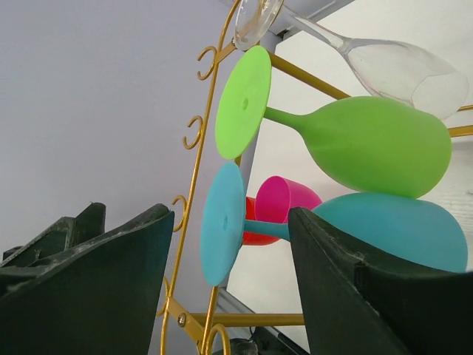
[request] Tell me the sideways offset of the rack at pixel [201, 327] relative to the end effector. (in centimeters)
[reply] Left 1.9 centimeters
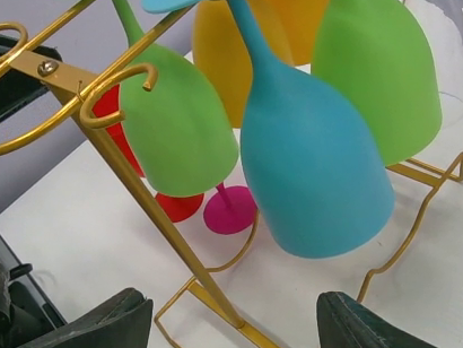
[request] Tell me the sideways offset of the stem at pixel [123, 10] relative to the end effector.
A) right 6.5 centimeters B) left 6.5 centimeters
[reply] B
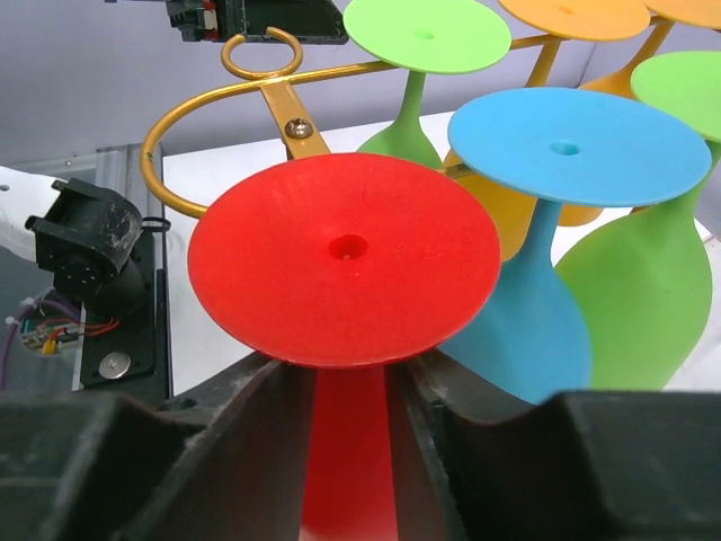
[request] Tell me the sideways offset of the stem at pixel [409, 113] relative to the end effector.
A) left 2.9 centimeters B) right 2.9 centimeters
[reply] B
